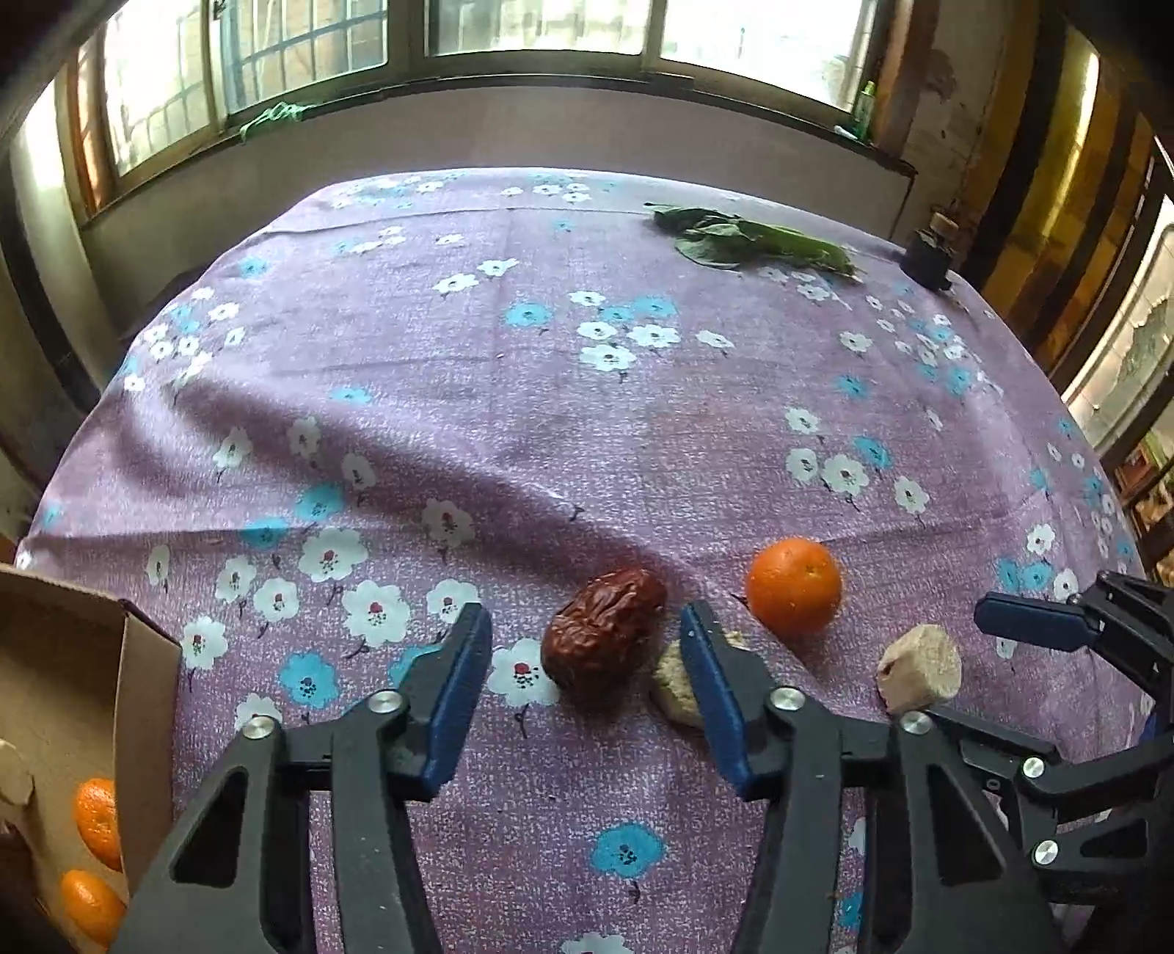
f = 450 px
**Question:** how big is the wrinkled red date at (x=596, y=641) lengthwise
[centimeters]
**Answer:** 4.2

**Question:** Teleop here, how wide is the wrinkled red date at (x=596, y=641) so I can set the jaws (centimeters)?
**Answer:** 2.7

